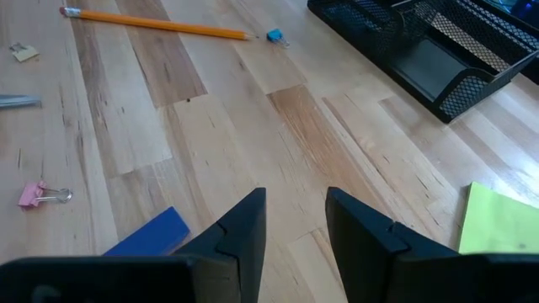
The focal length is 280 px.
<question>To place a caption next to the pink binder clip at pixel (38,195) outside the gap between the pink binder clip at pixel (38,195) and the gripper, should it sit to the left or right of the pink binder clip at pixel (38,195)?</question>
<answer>left</answer>
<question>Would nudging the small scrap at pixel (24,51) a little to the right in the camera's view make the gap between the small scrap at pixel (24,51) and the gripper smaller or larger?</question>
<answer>smaller</answer>
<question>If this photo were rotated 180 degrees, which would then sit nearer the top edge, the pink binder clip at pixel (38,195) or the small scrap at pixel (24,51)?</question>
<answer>the pink binder clip</answer>
